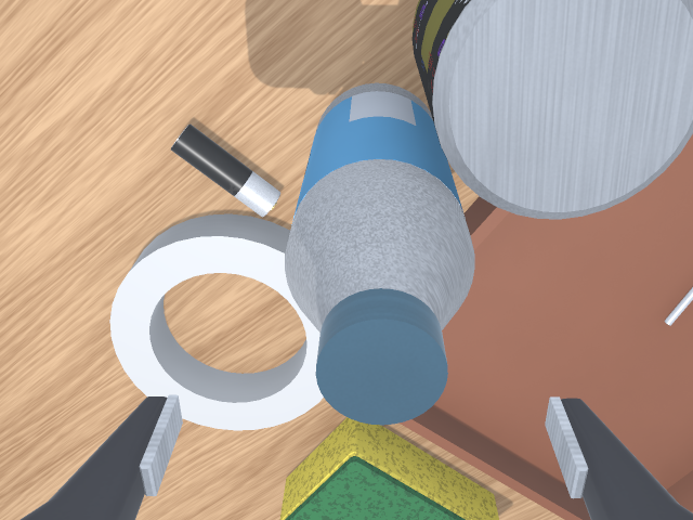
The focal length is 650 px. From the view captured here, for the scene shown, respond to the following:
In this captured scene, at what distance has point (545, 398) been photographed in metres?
0.353

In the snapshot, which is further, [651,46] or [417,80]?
[417,80]

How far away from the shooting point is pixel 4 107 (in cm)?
29.1

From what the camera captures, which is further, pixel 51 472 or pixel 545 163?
pixel 51 472

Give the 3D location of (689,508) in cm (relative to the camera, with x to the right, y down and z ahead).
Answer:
(19.3, 14.0, 36.3)

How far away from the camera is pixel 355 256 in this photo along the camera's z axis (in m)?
0.164

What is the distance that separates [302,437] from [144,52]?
0.727 feet

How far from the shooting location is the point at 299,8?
0.267 m

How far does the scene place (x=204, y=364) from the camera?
0.353 metres

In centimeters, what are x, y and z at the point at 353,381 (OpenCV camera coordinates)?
(0.2, 2.8, 14.9)

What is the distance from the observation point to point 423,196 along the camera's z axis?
0.178 m

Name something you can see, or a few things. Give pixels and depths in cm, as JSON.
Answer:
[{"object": "battery", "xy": [225, 170], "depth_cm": 28.6}, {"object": "can", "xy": [562, 95], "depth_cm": 17.1}, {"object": "sponge", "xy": [379, 481], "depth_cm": 33.4}, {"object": "tray", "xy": [636, 271], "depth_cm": 31.5}, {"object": "bottle", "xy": [379, 255], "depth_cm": 16.3}]

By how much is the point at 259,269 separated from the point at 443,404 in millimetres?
134

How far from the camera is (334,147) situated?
0.216 m

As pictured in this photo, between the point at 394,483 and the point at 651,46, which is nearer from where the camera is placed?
the point at 651,46

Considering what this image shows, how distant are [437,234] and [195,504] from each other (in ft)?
0.995

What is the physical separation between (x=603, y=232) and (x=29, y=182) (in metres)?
0.270

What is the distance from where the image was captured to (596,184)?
0.182 metres
